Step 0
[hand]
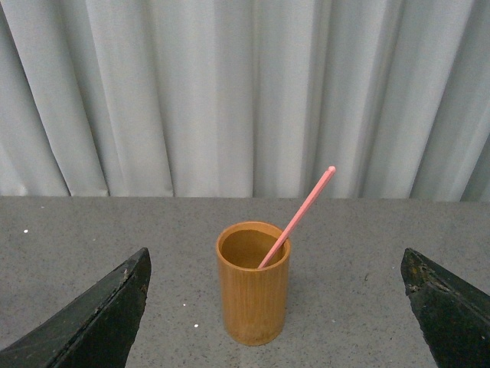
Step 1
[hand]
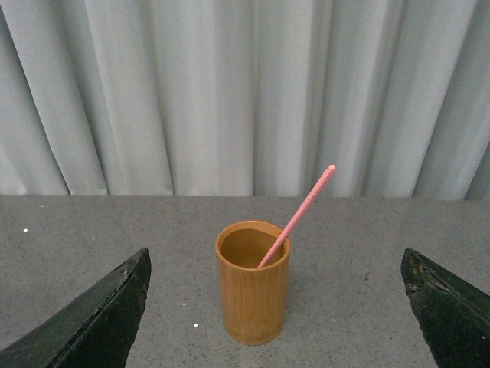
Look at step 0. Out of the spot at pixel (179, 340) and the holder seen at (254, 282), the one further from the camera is the spot at pixel (179, 340).
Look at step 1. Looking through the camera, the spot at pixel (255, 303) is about thirty-three centimetres away.
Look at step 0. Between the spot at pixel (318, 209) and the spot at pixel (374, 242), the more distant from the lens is the spot at pixel (318, 209).
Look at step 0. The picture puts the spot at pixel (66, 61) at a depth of fifty-two centimetres.
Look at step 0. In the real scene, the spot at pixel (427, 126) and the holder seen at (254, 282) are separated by forty-nine centimetres, point to point.
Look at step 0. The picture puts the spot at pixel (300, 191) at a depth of sixty-seven centimetres.
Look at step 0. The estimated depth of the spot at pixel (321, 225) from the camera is fifty-seven centimetres.
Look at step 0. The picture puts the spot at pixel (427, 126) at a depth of fifty-nine centimetres.
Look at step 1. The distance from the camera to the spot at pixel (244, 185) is sixty-four centimetres.
